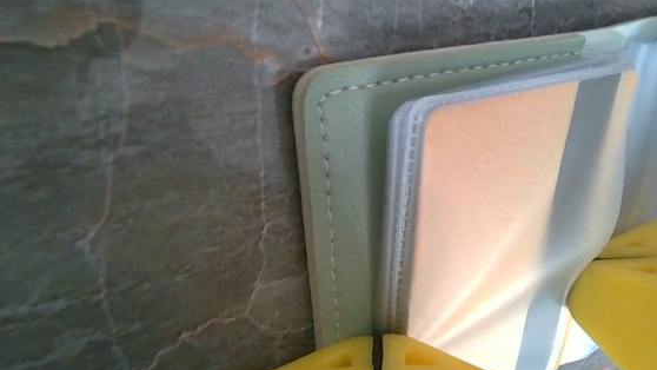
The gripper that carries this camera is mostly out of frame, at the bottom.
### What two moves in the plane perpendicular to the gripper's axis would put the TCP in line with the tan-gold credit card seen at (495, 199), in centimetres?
Right by 2.2 cm and up by 3.3 cm.

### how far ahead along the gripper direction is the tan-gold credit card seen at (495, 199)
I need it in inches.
0.3 in.

